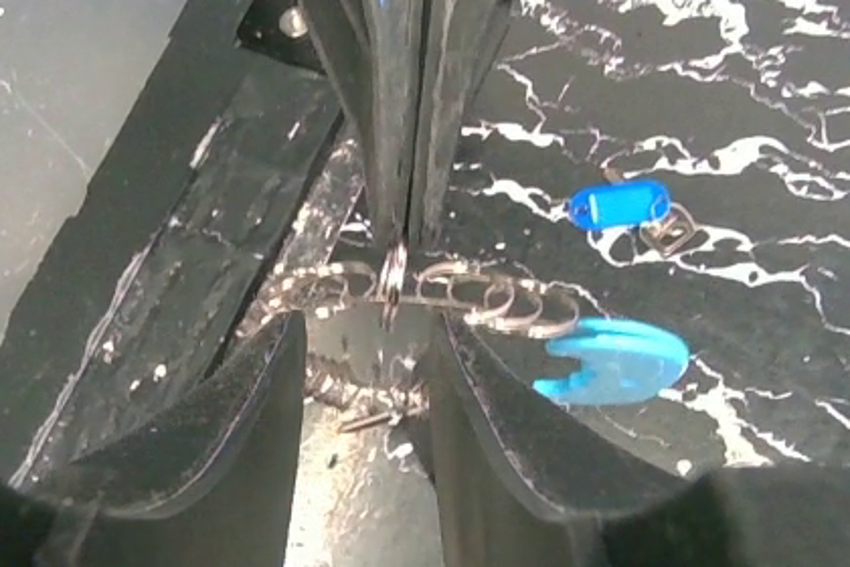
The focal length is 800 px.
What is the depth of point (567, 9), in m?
0.448
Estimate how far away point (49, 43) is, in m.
0.500
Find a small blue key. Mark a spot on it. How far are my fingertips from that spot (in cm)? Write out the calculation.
Where the fingertips would meet: pixel (365, 332), depth ~ 14.9 cm
Small blue key: pixel (630, 203), depth ~ 39.8 cm
Forward = object depth - fingertip depth = 39.8 - 14.9 = 24.9 cm
Right of the fingertips ~ 13.0 cm
Down from the fingertips ~ -3.1 cm
Distance = sqrt(forward**2 + right**2 + down**2) = sqrt(24.9**2 + 13.0**2 + (-3.1)**2) = 28.3 cm
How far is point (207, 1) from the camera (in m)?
0.491
